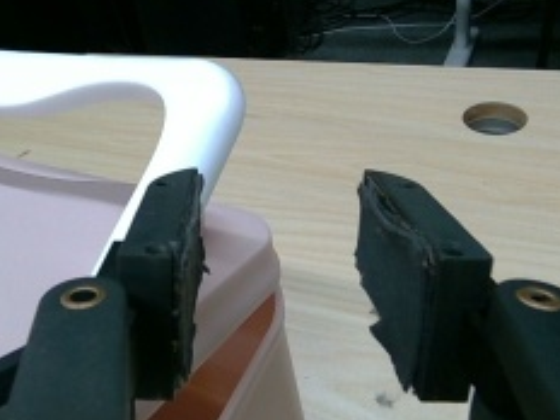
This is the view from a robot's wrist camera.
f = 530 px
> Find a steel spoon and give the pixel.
not in frame
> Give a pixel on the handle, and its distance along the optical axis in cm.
[90, 85], 17 centimetres
